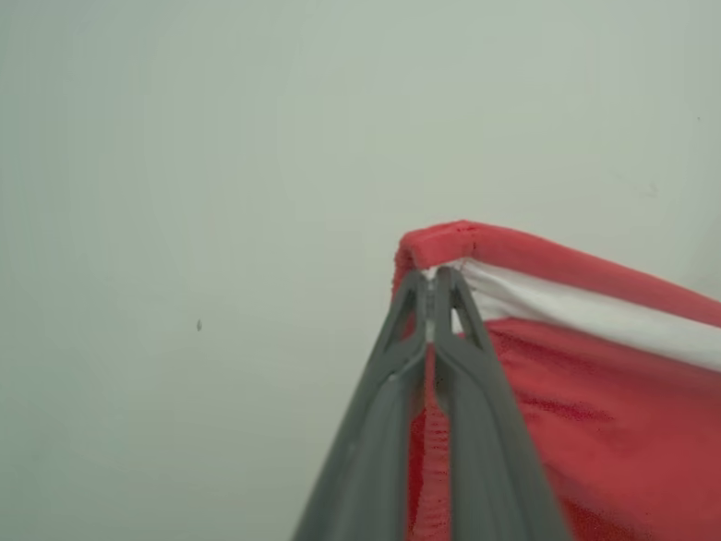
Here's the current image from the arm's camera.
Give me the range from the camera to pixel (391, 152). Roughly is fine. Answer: 47 cm
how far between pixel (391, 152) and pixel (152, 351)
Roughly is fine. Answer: 29 cm
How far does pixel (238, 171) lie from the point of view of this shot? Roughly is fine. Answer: 41 cm
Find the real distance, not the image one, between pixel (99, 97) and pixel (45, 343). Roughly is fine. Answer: 19 cm
